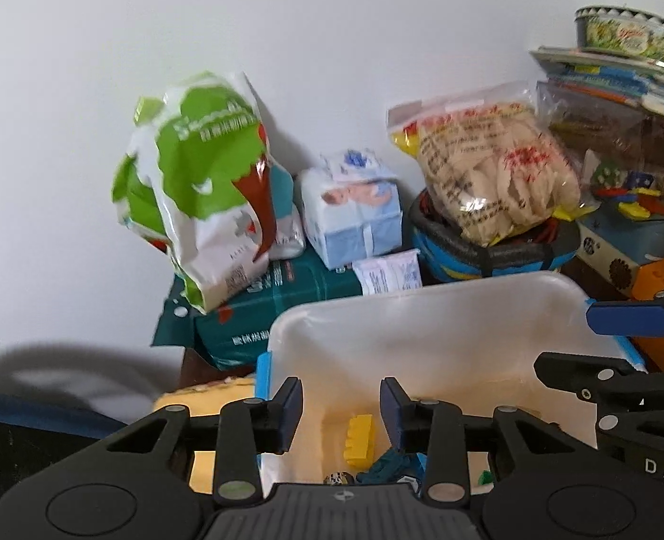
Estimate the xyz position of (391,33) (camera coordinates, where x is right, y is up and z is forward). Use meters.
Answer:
(0.084, 0.353, 0.436)

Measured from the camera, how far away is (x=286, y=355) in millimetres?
260

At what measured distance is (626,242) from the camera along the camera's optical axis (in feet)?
1.403

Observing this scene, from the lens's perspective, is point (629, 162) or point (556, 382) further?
point (629, 162)

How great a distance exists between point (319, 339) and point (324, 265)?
0.160m

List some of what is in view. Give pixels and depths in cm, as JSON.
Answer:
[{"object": "black-and-blue basket", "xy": [483, 258], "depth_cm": 40.7}, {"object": "translucent white container", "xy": [436, 309], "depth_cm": 29.2}, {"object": "pale blue tissue pack", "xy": [352, 210], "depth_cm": 39.7}, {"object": "dark teal toy", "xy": [385, 464], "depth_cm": 28.0}, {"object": "yellow toothed block", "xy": [360, 436], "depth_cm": 29.9}, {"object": "green-and-white bag", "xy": [203, 181], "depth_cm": 36.8}]

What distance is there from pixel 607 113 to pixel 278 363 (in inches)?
20.41

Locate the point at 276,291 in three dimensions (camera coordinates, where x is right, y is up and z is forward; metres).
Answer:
(-0.064, -0.025, 0.409)

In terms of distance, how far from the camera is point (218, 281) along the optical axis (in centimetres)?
36.7

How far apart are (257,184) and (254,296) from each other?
0.128 m

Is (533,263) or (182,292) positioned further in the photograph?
(182,292)

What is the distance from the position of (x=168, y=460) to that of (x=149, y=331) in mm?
653

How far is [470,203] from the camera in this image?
40.9 cm

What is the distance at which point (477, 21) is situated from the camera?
433 mm

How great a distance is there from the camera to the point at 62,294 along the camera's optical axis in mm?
539

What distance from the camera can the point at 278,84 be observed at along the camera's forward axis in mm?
455

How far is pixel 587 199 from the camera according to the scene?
391mm

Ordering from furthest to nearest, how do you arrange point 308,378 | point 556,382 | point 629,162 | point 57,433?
point 57,433
point 629,162
point 308,378
point 556,382
